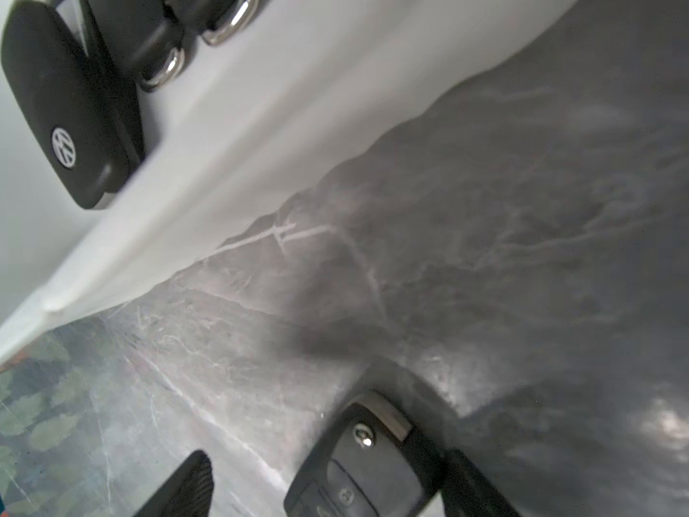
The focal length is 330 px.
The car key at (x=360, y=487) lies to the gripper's right.
